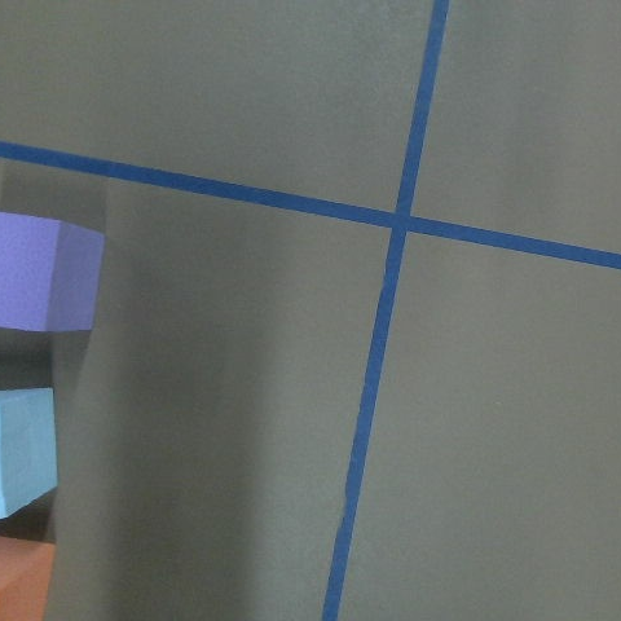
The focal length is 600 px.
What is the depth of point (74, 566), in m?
0.375
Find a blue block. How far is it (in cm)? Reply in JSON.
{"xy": [21, 465], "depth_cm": 33.0}
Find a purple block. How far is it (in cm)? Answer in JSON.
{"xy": [42, 259], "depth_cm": 31.5}
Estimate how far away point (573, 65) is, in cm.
40.3
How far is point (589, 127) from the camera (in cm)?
40.4
